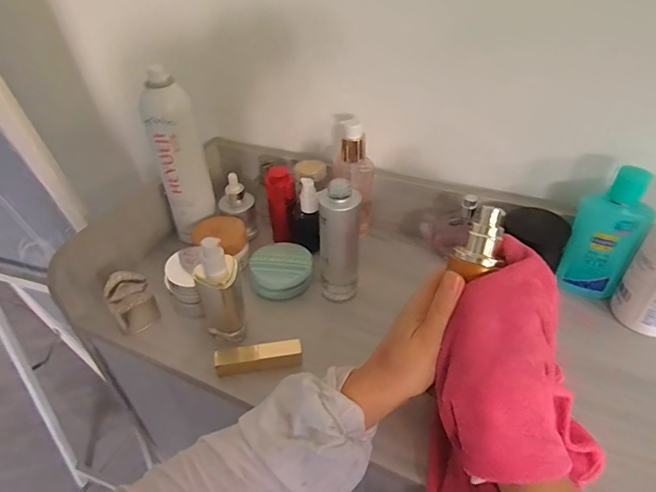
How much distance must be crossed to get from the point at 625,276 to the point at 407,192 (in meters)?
0.246

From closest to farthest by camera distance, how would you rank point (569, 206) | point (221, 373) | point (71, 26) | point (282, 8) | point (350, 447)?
1. point (350, 447)
2. point (221, 373)
3. point (569, 206)
4. point (282, 8)
5. point (71, 26)

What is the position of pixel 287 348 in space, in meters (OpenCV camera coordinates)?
(-0.041, 0.103, 0.420)

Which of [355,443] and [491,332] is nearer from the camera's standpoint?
[491,332]

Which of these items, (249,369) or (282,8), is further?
(282,8)

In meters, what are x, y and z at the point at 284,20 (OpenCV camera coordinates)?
(-0.056, -0.287, 0.536)

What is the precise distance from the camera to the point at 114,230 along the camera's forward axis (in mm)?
489

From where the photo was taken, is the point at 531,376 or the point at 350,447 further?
the point at 350,447

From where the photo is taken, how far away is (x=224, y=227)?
525 mm

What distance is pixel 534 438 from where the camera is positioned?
0.937ft

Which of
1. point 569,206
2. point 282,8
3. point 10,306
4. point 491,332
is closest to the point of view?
point 491,332

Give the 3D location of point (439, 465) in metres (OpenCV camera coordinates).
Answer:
(0.088, 0.175, 0.338)

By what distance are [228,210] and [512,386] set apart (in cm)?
38.6

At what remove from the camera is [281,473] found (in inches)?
12.38

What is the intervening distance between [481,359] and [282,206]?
0.323 m

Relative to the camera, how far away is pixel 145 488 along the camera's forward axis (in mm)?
309

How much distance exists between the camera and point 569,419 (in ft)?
1.183

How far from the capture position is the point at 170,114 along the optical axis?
0.461 m

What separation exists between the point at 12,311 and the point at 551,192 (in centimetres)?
170.2

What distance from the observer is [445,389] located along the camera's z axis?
30.7 cm

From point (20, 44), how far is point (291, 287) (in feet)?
3.271

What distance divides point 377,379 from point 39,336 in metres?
1.638

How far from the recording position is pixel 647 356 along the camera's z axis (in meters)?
0.429
